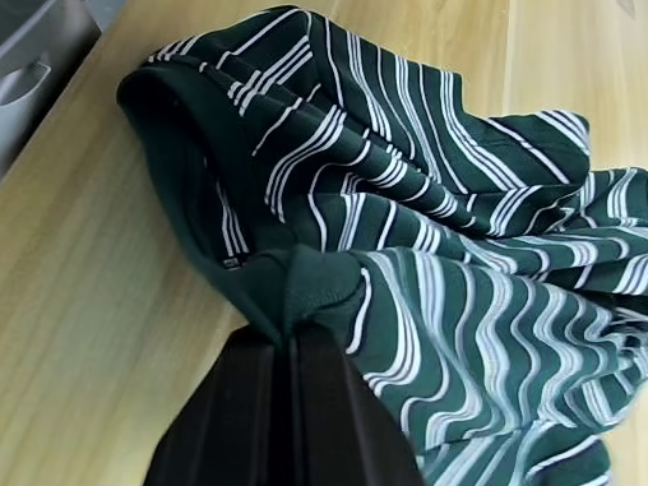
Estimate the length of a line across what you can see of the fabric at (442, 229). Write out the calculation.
True size ≈ 25.9 cm
Edge pixels: (259, 14), (611, 426)
Apparent size = √((611 − 259)² + (426 − 14)²) = 542 px
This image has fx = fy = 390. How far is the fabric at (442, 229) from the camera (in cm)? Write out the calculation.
Distance from the camera = focal length × true size / apparent size = 390 × 25.9 / 542 = 18.6 cm
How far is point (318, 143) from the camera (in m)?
0.162
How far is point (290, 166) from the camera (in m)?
0.161
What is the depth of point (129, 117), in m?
0.153
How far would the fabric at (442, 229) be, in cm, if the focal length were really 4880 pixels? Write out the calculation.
Distance from the camera = focal length × true size / apparent size = 4880 × 25.9 / 542 = 233.2 cm
